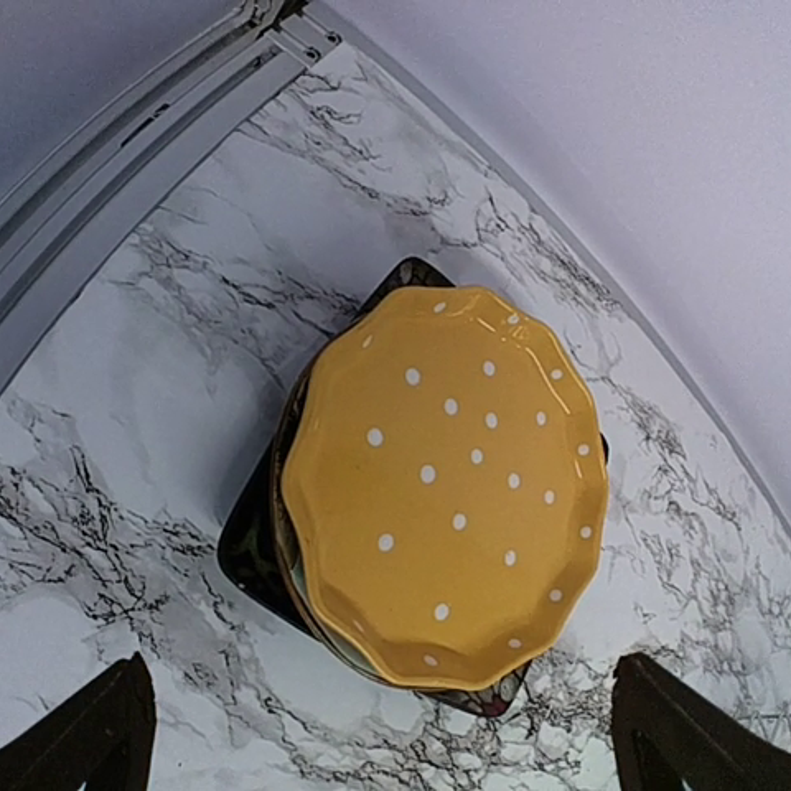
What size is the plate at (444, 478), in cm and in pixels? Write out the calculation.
Actual size ≈ 18.6 cm
Opposite edges: (444, 290), (444, 688)
Apparent size = 688 - 290 = 398 px
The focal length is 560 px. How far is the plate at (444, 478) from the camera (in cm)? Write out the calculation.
Distance from the camera = focal length × actual size / apparent size = 560 × 18.6 / 398 = 26.2 cm
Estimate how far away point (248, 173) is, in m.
0.279
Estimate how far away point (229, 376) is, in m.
0.257
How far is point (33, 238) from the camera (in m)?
0.234
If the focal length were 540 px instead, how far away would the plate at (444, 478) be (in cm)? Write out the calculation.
Distance from the camera = focal length × actual size / apparent size = 540 × 18.6 / 398 = 25.2 cm
